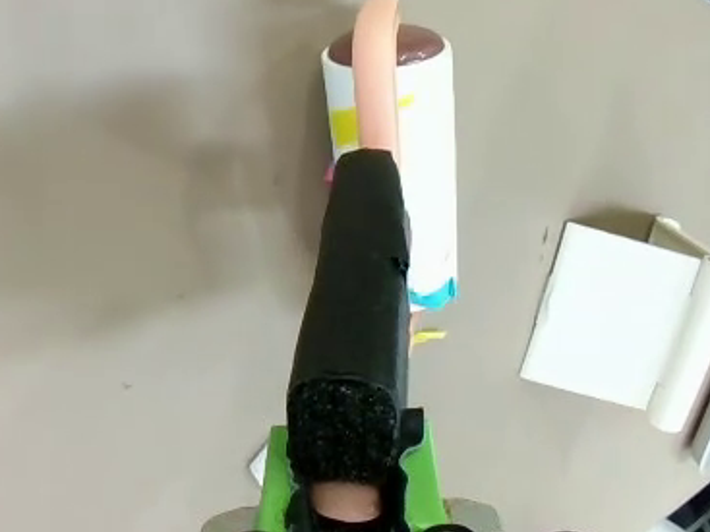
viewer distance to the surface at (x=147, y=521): 28.9cm
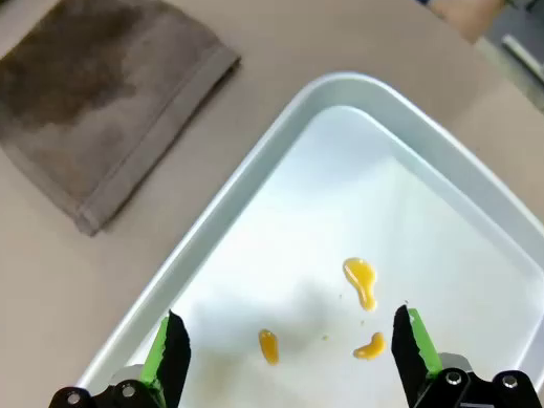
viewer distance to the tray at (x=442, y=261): 26.4cm
